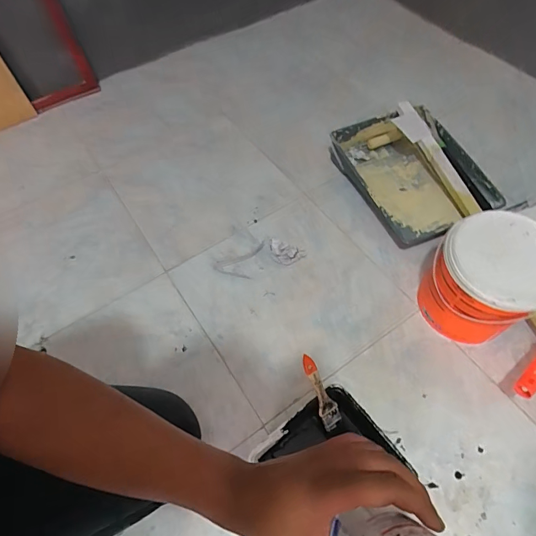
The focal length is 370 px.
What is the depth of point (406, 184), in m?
0.867
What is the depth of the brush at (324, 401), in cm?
61.8
